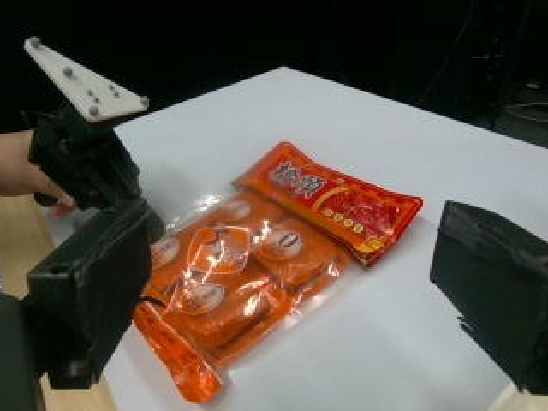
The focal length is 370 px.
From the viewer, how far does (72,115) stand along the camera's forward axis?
28.2 cm

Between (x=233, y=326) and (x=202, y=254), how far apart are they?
0.234 feet

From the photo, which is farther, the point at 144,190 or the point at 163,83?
the point at 163,83

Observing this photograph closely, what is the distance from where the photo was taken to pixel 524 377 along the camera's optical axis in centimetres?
7.2

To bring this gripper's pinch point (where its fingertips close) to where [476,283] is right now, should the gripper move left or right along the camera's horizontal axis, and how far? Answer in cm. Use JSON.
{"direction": "right", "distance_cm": 4.1}

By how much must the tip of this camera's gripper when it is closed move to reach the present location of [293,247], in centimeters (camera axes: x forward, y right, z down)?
(19.9, 1.3, 2.9)

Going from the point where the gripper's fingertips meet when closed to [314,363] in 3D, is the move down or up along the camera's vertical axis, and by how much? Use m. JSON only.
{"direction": "down", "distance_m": 0.101}

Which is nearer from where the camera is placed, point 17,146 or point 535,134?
point 17,146

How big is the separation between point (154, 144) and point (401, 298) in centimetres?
39.3

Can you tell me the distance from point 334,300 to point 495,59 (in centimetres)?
172.9

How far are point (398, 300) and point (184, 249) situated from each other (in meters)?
0.175

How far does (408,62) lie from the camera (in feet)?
4.953

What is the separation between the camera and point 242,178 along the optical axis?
1.384 ft

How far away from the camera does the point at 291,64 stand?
1.597m

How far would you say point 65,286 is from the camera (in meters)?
0.061

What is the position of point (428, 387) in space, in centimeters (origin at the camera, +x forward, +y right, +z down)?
(23.6, 9.6, 11.4)

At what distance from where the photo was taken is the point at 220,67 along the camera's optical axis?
1.359m

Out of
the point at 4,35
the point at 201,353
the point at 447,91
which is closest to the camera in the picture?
the point at 201,353

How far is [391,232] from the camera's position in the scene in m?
0.322

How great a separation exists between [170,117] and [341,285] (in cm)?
42.5

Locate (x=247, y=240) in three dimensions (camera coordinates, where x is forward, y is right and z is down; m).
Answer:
(0.319, -0.023, 0.030)

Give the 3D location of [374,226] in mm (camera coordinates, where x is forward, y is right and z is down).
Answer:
(330, 87, 19)

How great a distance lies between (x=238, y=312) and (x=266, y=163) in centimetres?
21.0

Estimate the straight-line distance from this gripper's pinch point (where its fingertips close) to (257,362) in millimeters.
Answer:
177

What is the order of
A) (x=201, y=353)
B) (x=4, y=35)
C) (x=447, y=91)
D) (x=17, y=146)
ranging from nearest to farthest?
(x=201, y=353)
(x=17, y=146)
(x=4, y=35)
(x=447, y=91)

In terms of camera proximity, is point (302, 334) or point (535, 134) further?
point (535, 134)

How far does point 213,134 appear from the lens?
0.538 m
